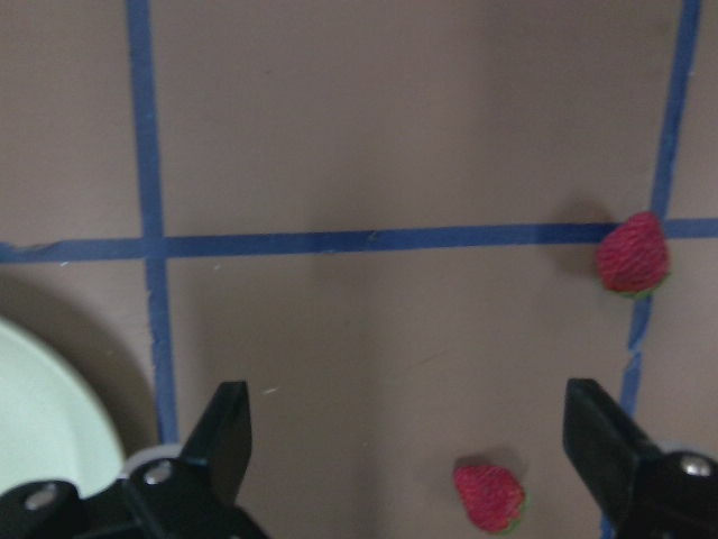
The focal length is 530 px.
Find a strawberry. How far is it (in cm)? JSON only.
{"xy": [632, 257], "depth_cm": 22.9}
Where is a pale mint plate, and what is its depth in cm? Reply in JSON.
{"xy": [58, 435], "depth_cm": 24.7}
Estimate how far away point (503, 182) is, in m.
0.24
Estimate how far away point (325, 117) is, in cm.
22.8
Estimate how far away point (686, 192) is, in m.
0.25
